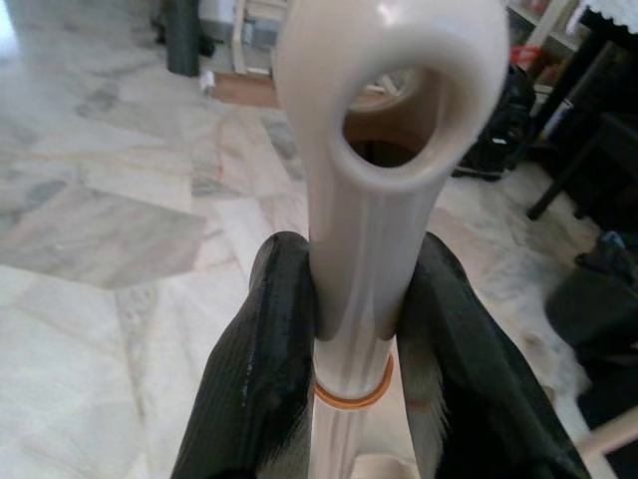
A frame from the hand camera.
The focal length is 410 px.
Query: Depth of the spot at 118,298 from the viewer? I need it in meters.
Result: 0.921 meters
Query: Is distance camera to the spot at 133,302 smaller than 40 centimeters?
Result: no
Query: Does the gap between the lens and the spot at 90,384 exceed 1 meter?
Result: no
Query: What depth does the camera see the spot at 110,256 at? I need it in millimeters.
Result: 986 millimeters
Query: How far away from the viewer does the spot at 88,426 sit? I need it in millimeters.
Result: 743 millimeters
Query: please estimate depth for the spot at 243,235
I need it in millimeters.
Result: 1139 millimeters
